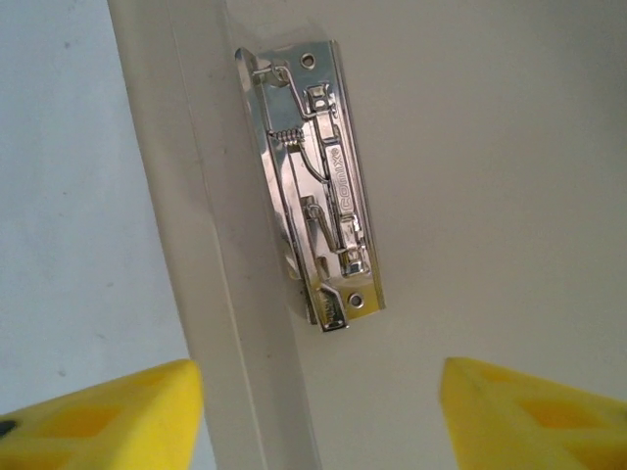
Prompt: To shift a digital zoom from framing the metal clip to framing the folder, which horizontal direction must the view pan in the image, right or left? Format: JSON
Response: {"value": "right"}

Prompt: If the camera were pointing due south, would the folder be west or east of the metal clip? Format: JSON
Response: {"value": "west"}

